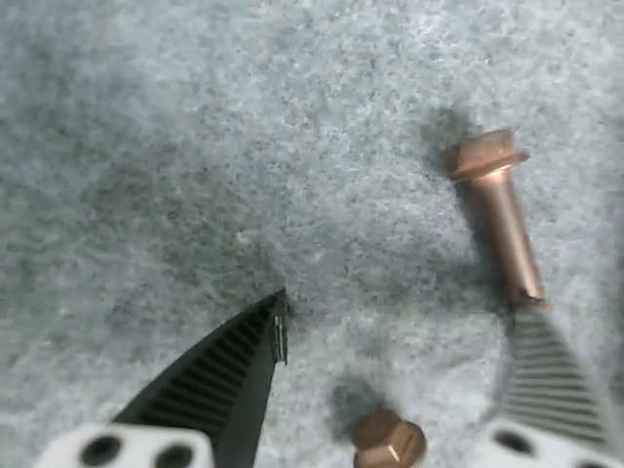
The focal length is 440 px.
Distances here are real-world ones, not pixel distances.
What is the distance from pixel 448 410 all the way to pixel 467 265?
38mm

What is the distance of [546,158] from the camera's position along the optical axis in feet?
0.377

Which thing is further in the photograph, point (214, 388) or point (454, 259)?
point (454, 259)

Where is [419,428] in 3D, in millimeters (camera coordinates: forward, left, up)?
(103, -25, -45)

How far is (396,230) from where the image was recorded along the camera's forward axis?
112 millimetres

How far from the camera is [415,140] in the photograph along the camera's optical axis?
11.1 centimetres

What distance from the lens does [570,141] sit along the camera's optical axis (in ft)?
0.378

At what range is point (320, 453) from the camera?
112 mm

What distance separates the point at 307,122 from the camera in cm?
10.9

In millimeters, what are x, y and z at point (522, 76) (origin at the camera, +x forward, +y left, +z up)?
(113, -54, 41)

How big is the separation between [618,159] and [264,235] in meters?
0.096

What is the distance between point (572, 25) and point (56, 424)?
16.4 centimetres

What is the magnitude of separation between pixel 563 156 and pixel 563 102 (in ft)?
0.046

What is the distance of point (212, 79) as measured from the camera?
10.6 centimetres

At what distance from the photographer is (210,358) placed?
96 millimetres

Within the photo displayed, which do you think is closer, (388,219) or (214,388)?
(214,388)

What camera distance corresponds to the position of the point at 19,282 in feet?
0.341

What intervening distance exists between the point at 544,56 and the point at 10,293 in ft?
0.474

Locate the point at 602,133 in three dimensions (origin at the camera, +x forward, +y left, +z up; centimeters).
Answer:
(11.6, -7.6, 2.7)

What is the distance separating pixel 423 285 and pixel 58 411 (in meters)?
0.094
